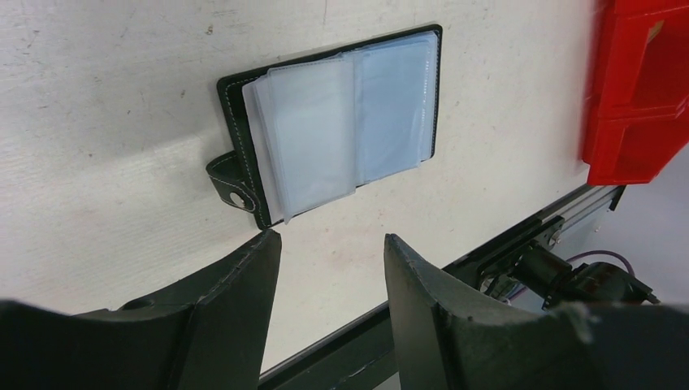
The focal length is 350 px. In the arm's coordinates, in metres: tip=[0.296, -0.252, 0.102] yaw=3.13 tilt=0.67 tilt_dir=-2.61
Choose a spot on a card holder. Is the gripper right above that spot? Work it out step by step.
Card holder: pixel (247, 192)
Where the gripper would land: (257, 166)
Offset right in the picture ~ -0.010 m
Offset up in the picture ~ -0.013 m
Picture right, in the arm's axes = (cos(yaw), sin(yaw)) = (cos(3.13), sin(3.13)) = (-1.000, 0.012)
Picture up, in the arm's axes = (-sin(yaw), cos(yaw)) = (-0.012, -1.000)
Move = offset right * picture right + offset up * picture up = -0.010 * (-1.000, 0.012) + (-0.013) * (-0.012, -1.000) = (0.010, 0.013) m
Target = tip + move = (0.296, -0.252) + (0.010, 0.013) = (0.306, -0.239) m
Length of the move = sqrt(0.010**2 + 0.013**2) = 0.016 m
Lined up (within 0.02 m)? 0.016 < 0.02, so yes
